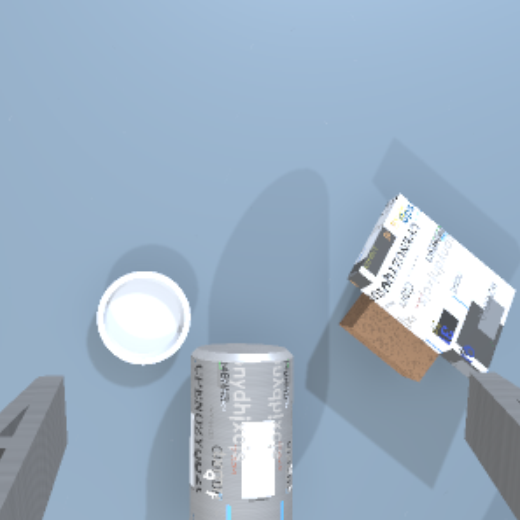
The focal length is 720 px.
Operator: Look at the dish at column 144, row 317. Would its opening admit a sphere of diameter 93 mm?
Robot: No
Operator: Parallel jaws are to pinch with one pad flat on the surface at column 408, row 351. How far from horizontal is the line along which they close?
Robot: 90 degrees
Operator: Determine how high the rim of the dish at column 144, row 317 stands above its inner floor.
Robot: 7 mm
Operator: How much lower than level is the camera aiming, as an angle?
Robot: 78 degrees
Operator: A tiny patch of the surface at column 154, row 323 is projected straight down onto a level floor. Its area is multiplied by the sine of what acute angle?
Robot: 90 degrees
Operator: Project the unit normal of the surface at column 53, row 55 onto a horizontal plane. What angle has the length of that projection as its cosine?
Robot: 90 degrees
